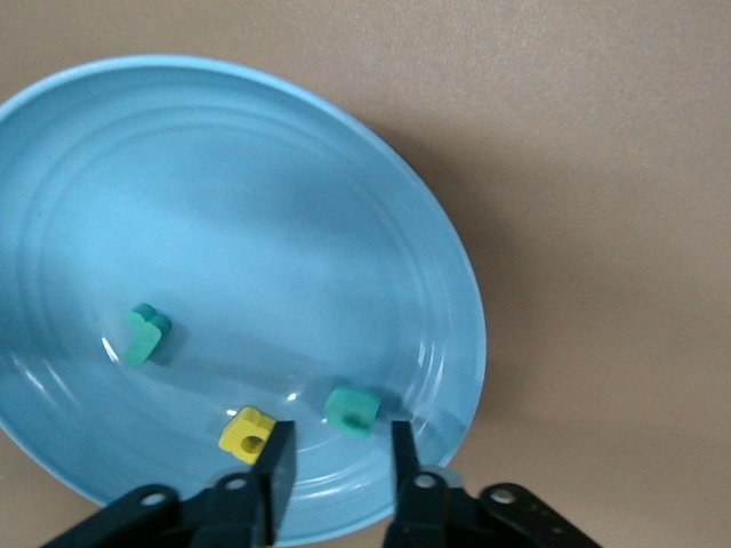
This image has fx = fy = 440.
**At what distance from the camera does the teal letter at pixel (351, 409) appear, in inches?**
7.2 inches

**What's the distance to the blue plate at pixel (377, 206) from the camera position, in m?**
0.153 metres

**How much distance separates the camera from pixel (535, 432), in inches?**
7.6 inches

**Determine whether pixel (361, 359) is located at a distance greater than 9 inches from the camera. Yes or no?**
No

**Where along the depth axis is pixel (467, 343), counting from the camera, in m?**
0.155 metres

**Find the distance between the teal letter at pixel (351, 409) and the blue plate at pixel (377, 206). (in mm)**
85 millimetres

